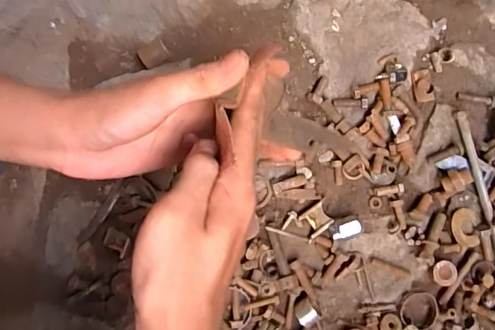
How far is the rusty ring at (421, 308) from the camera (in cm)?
46.9
